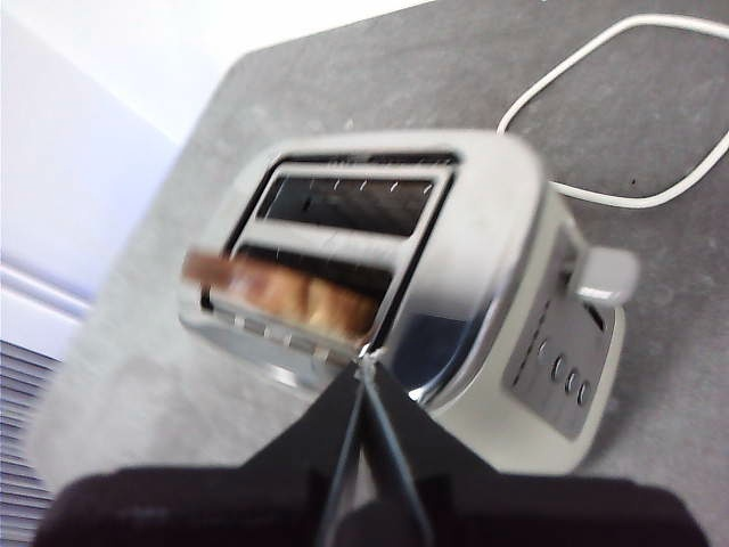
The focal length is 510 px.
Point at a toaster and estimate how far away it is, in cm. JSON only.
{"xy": [444, 225], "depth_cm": 24.7}
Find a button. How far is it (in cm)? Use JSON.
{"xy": [583, 396], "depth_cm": 29.3}
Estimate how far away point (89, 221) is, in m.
1.458
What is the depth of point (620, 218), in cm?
39.6
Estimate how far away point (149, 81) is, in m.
1.346
